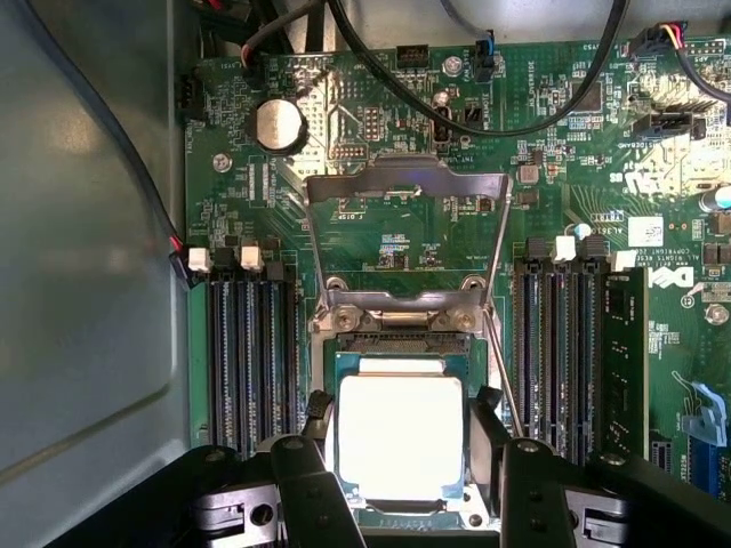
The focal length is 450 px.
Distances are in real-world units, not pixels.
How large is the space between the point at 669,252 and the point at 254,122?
172 millimetres

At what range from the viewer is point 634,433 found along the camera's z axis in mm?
150

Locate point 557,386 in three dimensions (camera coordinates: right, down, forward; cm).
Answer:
(7.5, 4.2, 17.4)

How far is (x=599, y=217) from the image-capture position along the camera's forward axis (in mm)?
175

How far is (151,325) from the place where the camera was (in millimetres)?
165

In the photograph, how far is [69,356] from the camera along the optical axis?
0.124m

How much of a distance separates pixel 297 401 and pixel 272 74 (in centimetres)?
13.4

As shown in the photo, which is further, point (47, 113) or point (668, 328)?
point (668, 328)

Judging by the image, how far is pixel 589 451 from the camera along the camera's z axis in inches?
6.85

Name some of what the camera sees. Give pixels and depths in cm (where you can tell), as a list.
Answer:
- green motherboard (572, 148): 17.5 cm
- socket (394, 341): 16.7 cm
- swung-open metal load plate (406, 186)
- cpu (401, 451): 13.8 cm

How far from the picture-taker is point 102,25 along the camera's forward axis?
0.138 m

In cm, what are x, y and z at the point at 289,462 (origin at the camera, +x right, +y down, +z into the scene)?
(-1.6, 3.9, 9.6)

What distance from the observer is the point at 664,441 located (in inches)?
6.50

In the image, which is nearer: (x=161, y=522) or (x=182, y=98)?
(x=161, y=522)

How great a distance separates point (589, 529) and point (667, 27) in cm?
16.3

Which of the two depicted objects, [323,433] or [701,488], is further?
[701,488]

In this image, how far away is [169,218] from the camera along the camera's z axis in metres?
0.172

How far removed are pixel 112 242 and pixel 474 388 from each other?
0.461 ft
